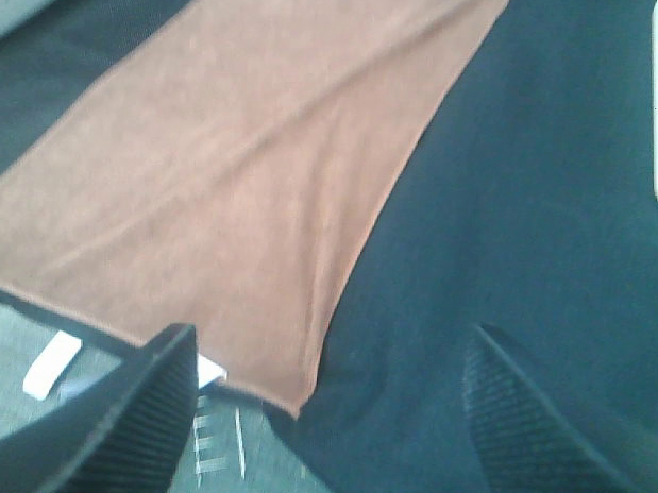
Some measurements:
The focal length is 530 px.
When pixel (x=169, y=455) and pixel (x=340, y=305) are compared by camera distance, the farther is pixel (x=340, y=305).
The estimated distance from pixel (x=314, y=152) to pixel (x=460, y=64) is 18.8 centimeters.
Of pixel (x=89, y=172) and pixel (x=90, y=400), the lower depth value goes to pixel (x=90, y=400).
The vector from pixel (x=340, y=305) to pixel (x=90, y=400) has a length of 30.4 centimeters.
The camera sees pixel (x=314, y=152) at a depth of 46.5 centimeters.
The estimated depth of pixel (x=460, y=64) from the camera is 53.0 centimeters.
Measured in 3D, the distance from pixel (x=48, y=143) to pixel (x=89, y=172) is 5.7 centimeters.
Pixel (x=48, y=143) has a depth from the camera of 47.9 centimeters.
